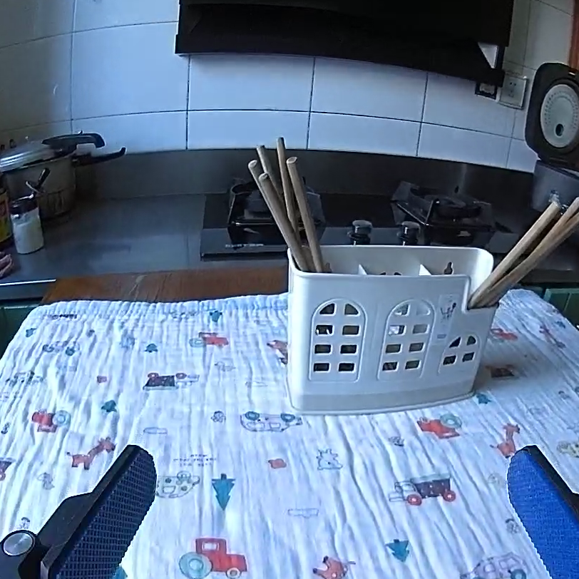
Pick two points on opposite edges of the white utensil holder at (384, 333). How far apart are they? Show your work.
Real size ~ 15.6 cm
Edges: (391, 246), (391, 409)
Apparent size = 409 - 246 = 163 px
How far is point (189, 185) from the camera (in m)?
1.098
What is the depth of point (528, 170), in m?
1.330
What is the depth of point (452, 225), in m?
1.011
